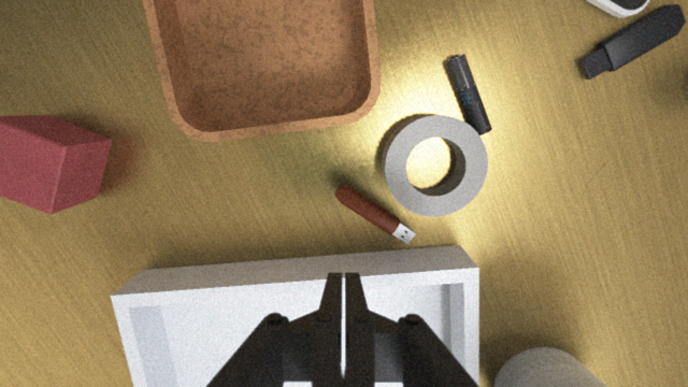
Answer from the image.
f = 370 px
From the look of it, the block near (49, 162) is 180 mm from the camera.
The plug near (373, 213) has a depth from the camera of 210 mm.
The image puts the battery near (469, 94) at a depth of 197 mm.
Looking through the camera, the point at (149, 154) is about 217 mm away.
Along the camera's viewing axis, the point at (237, 116) is 208 mm out.
The depth of the tray near (264, 65) is 201 mm.
Along the camera's viewing axis, the point at (380, 32) is 200 mm out.
Measured in 3D, the distance from the point at (149, 154) to the battery near (469, 94) is 185 mm.
